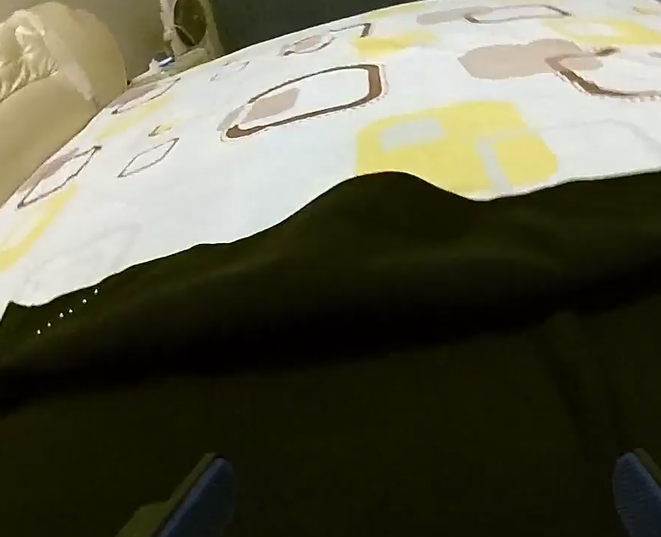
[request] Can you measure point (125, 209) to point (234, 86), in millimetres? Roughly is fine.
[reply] 513
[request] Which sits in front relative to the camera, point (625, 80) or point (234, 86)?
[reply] point (625, 80)
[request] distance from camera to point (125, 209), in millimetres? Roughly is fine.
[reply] 580
